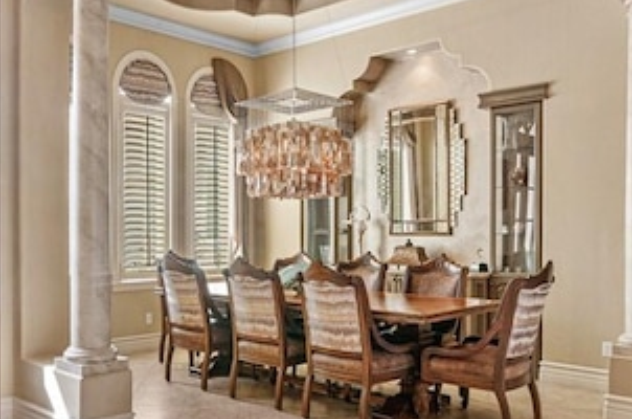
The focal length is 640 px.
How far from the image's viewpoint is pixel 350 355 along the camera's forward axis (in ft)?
13.3

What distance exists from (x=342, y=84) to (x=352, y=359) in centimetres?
375

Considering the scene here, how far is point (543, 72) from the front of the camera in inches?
226

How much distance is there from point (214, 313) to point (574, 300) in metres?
2.92

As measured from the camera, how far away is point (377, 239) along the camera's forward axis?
6924mm

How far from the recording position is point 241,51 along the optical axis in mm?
7613

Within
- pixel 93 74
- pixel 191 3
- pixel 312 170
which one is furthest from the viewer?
pixel 191 3

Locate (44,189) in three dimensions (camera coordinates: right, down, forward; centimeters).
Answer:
(-175, -13, 392)

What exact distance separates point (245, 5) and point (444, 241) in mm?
3114

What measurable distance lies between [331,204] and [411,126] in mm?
1182

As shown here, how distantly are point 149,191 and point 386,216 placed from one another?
2500 millimetres

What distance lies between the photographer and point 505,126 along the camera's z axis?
6.03 meters

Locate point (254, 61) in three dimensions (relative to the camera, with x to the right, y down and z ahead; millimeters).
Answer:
(-781, -1779, 7799)

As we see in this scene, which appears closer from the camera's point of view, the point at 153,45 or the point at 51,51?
the point at 51,51

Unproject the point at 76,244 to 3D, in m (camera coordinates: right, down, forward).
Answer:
(-1.40, 0.20, 3.54)

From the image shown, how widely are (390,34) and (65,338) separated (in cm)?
438

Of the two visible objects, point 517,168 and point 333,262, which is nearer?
point 517,168

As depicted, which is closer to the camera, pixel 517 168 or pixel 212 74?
pixel 517 168

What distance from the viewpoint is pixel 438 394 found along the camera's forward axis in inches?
180

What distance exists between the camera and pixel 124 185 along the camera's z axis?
6.29 metres

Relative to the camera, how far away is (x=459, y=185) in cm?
637

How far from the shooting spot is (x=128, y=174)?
6.34 meters

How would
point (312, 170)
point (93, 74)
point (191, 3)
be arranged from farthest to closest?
1. point (191, 3)
2. point (312, 170)
3. point (93, 74)
